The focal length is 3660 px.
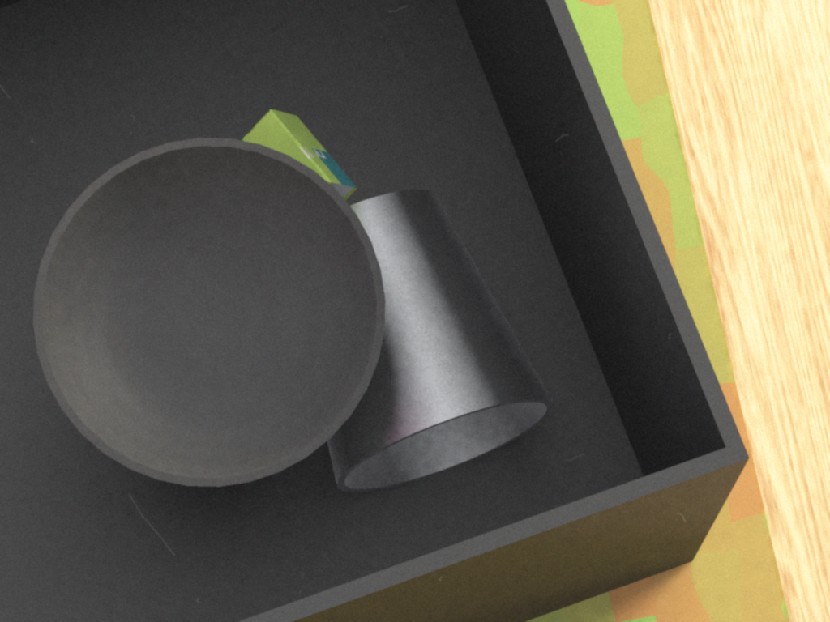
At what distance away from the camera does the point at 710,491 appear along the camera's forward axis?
4.073ft

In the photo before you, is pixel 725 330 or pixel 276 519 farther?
pixel 725 330

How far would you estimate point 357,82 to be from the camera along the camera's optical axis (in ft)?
4.64

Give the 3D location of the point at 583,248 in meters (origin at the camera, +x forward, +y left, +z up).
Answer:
(1.337, -0.062, 0.023)

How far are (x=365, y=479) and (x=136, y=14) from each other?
0.21 metres

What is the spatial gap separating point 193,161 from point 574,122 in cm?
13.7

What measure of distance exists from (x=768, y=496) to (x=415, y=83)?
805mm

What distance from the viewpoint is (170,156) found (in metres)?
1.29

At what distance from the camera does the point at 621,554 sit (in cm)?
129.8

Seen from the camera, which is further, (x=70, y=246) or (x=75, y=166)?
(x=75, y=166)

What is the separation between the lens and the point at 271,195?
1.30 m

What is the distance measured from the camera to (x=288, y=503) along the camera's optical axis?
136.9 centimetres

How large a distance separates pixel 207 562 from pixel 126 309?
111 millimetres

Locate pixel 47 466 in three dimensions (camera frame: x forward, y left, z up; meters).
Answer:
(1.369, 0.137, -0.058)

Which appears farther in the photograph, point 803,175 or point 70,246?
point 803,175

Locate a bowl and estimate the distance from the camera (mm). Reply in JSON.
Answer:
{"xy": [209, 312], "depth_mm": 1309}

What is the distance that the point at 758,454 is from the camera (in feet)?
7.13

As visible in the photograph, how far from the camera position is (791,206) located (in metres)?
2.22
